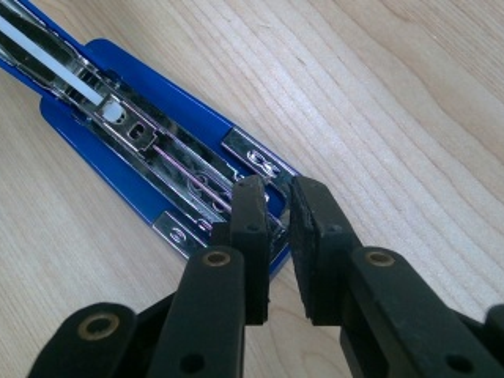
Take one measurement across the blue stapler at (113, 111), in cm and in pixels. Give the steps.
Physical span ≈ 5.0 cm
Opposite edges: (81, 155), (147, 68)
Span in the image = √((147 − 81)² + (155 − 68)²) = 109 px
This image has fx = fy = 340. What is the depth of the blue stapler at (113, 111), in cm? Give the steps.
Depth = focal length × physical span / span in the image = 340 × 5.0 / 109 = 15.6 cm
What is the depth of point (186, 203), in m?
0.145
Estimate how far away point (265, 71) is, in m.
0.158
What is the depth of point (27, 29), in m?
0.129
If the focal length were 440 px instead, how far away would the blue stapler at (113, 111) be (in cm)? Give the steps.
Depth = focal length × physical span / span in the image = 440 × 5.0 / 109 = 20.2 cm
